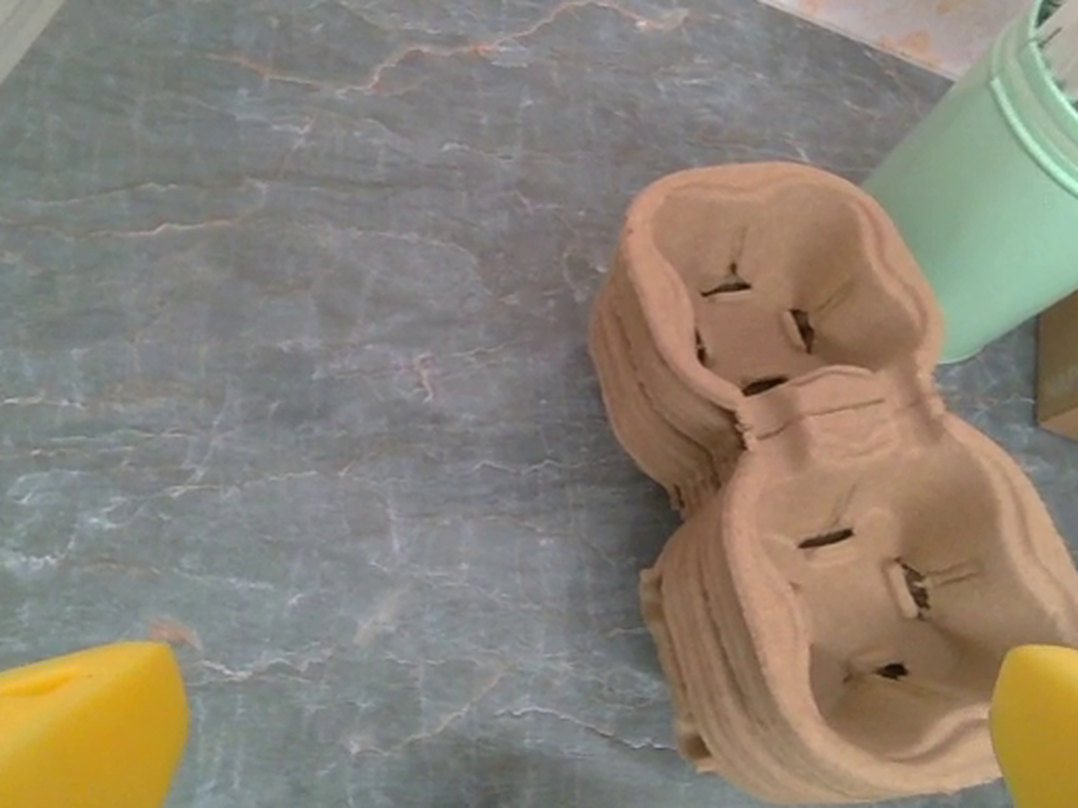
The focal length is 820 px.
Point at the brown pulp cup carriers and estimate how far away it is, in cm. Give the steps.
Position in the image: (815, 505)
Opposite edges: (748, 164), (918, 794)
Size in the image = √((918 - 748)² + (794 - 164)²) = 653 px
Actual size ≈ 21.3 cm
Distance = focal length · actual size / size in the image = 820 · 21.3 / 653 = 26.7 cm
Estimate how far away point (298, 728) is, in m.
0.297
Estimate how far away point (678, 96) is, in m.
0.448
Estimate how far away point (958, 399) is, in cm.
41.4
